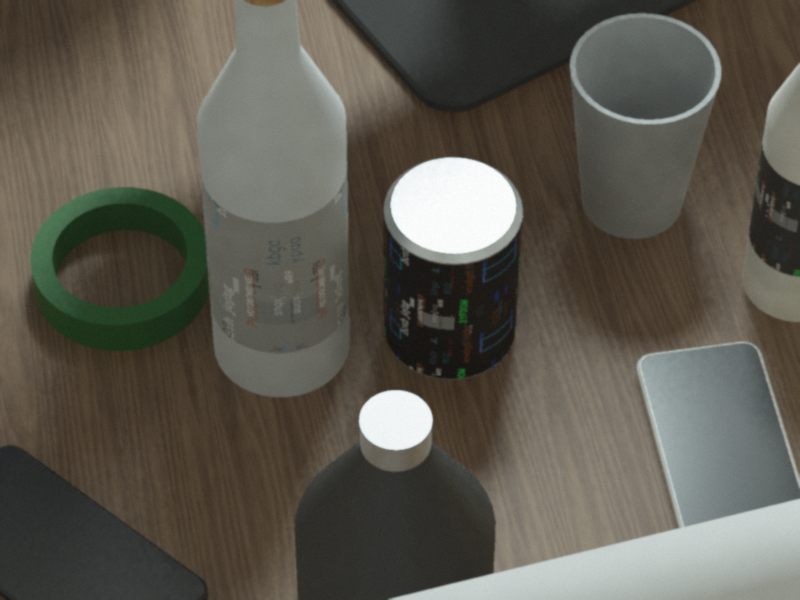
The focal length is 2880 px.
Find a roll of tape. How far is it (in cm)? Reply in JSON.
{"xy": [129, 320], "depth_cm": 159.0}
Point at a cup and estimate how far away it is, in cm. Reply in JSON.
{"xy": [643, 85], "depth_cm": 164.8}
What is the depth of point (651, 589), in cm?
98.5
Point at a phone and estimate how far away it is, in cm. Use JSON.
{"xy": [717, 431], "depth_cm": 156.4}
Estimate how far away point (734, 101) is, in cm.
172.6
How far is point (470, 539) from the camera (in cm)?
123.4
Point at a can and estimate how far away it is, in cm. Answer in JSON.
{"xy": [451, 267], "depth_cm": 151.3}
